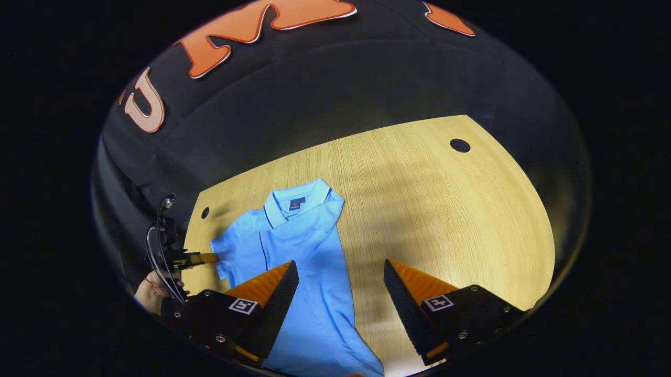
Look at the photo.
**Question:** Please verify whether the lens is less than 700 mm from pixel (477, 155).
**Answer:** yes

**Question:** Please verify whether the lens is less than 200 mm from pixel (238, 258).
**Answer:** no

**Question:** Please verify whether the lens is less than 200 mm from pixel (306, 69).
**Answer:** no

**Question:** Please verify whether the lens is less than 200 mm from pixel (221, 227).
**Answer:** no

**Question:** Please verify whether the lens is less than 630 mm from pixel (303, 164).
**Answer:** yes

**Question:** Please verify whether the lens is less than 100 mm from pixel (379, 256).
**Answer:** no

